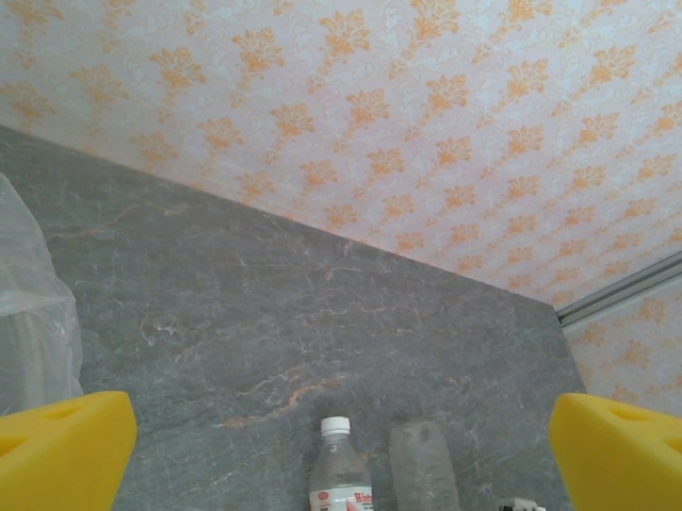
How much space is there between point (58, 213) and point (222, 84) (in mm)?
238

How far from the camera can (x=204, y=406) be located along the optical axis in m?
0.445

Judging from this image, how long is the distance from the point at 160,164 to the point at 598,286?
0.883 metres

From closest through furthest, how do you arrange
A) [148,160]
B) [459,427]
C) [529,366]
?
[148,160]
[459,427]
[529,366]

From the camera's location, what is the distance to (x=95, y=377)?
1.333 ft

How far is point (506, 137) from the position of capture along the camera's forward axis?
56.0 centimetres

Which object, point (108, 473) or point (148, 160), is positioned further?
point (148, 160)

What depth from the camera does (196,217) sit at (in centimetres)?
56.9

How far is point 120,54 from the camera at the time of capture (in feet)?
1.468

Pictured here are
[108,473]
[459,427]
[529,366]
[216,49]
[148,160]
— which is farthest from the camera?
[529,366]

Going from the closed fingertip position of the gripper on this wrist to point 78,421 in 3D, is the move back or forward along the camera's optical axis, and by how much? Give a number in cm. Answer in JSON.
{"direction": "back", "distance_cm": 1.8}

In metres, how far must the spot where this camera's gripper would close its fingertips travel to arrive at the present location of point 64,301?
0.140

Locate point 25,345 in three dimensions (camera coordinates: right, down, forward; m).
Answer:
(-0.116, 0.033, 0.155)

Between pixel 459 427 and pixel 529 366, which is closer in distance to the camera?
pixel 459 427

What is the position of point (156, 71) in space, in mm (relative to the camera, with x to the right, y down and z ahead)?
(-201, -206, 464)

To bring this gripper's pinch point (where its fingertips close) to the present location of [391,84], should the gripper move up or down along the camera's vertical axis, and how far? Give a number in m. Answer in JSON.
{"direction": "up", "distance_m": 0.237}

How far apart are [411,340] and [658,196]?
0.459 m

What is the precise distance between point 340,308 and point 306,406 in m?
0.158

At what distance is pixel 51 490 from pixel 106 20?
1.585 feet

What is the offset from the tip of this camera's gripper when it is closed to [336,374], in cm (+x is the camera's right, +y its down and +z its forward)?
(-0.1, 12.1, 45.9)

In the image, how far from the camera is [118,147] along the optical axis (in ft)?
1.779

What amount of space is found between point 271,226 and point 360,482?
1.201 feet

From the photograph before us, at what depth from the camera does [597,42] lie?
0.459 meters

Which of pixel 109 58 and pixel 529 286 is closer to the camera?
pixel 109 58

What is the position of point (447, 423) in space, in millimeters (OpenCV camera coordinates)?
(161, 242, 605)

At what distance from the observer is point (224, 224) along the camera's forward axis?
586 mm

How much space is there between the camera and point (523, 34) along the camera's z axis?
44.9cm
